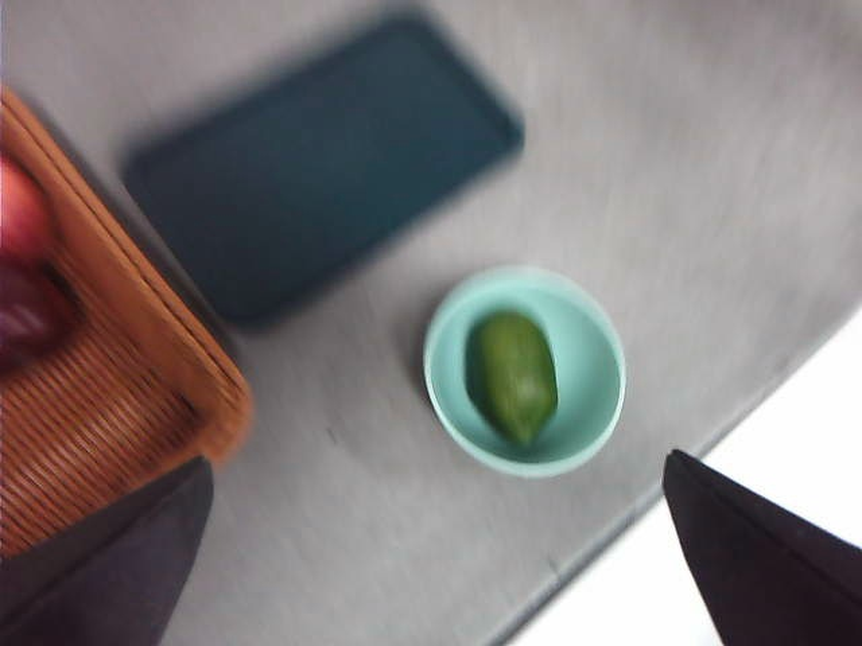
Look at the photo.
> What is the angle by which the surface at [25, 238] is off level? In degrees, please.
75
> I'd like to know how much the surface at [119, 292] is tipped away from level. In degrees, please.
67
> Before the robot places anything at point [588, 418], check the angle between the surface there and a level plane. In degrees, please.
61
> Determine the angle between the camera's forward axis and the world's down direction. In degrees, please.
20
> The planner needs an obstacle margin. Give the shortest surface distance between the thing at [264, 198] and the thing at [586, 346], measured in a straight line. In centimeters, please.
6.4
